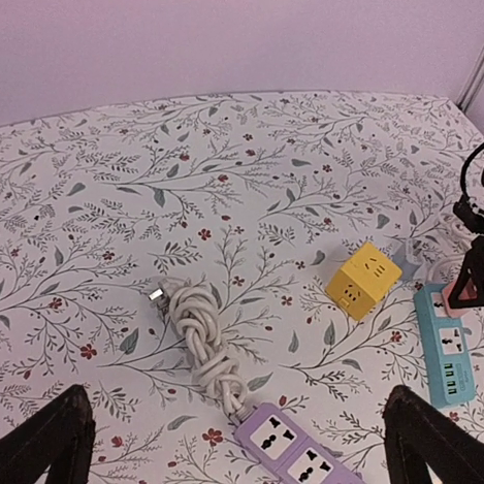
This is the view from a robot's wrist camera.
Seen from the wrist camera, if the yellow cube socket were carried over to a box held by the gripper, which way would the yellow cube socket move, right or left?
left
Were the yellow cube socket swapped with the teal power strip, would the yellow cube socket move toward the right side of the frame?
yes
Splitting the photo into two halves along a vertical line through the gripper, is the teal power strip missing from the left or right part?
left
